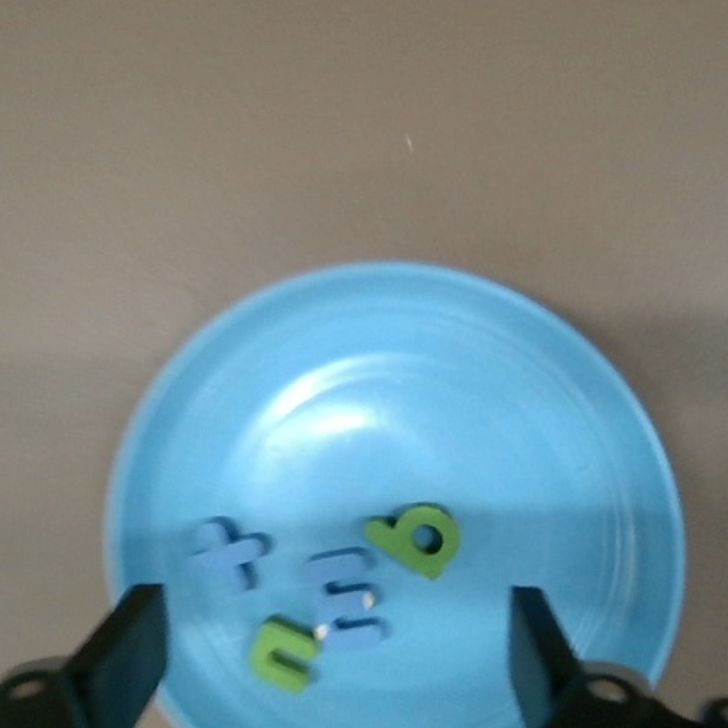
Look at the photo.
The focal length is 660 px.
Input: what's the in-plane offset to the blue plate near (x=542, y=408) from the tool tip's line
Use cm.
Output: 6.8 cm right and 4.6 cm up
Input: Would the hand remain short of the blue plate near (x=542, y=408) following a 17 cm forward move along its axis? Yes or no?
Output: no
